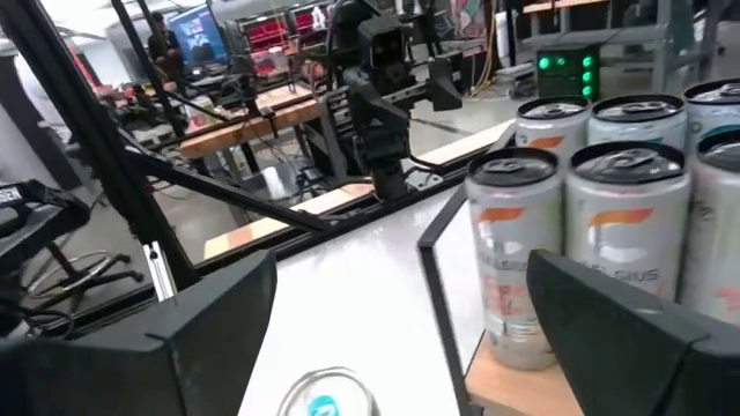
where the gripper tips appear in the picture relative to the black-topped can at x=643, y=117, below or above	below
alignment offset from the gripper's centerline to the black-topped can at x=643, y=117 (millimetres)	165 right / 25 up
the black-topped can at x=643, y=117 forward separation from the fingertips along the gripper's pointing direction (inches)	5.8
